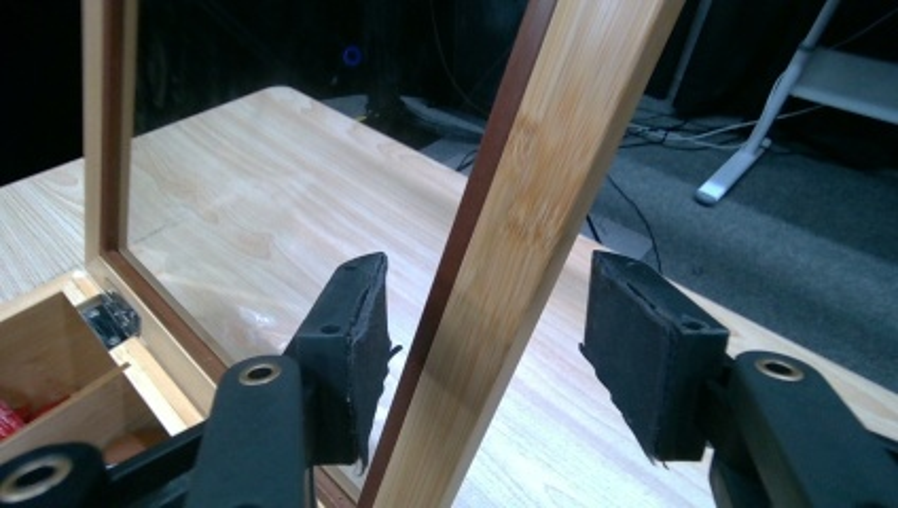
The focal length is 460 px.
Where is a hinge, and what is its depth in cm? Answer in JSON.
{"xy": [113, 316], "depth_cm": 21.8}
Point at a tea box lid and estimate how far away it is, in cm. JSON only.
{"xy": [530, 212], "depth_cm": 9.1}
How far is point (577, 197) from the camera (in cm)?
8.6
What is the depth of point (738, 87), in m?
1.753
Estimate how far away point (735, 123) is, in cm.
177.3
